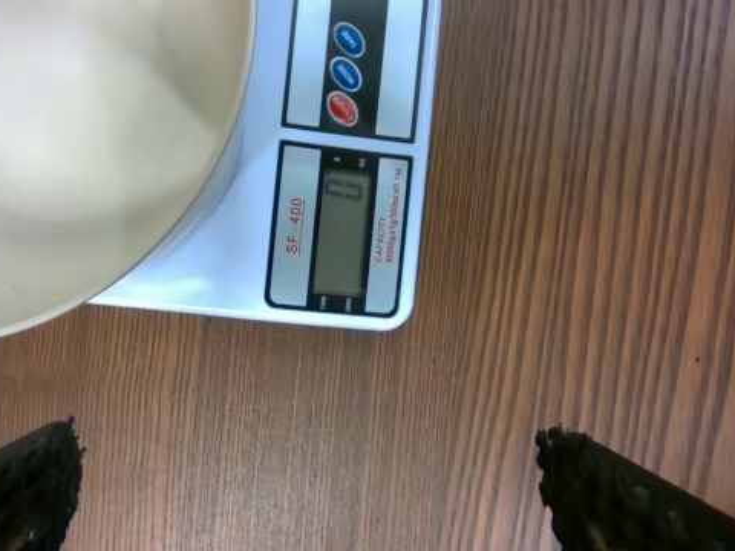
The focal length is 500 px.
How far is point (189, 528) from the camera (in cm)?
22.7
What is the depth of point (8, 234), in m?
0.18
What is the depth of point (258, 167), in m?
0.20
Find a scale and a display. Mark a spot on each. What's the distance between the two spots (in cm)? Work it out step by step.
Scale: at (302, 251), depth ≈ 20.3 cm
Display: at (340, 251), depth ≈ 20.4 cm
Difference in the image plane ≈ 1.6 cm
Depth difference = 20.4 - 20.3 = 0.1 cm
Straight-line distance = sqrt(difference in the image plane^2 + depth difference^2) = sqrt(1.6^2 + 0.1^2) = 1.6 cm
